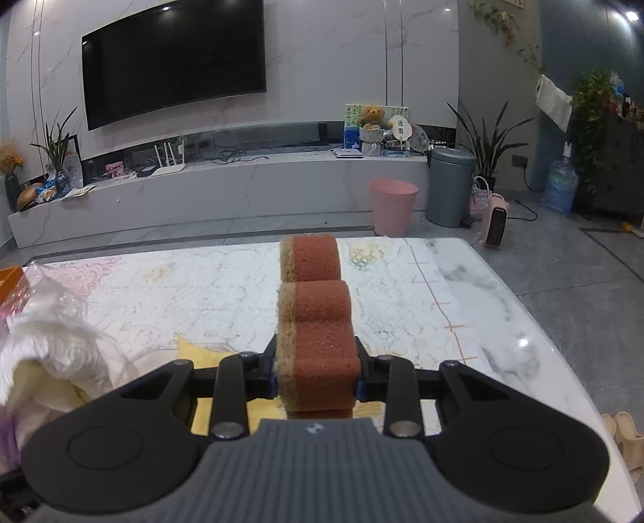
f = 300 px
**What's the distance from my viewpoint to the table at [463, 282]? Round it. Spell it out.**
thirty-nine centimetres

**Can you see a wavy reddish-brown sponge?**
yes

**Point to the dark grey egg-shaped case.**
not in the image

